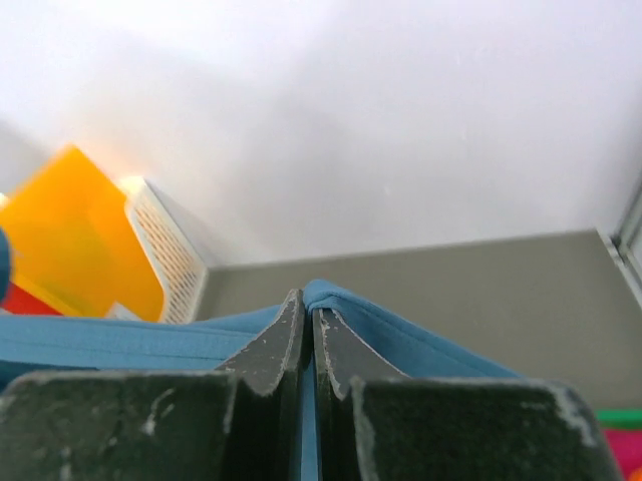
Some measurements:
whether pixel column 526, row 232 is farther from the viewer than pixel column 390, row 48 yes
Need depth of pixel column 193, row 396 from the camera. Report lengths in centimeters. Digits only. 3
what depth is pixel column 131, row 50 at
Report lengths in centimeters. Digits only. 55
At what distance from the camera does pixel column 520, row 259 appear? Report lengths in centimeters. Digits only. 74
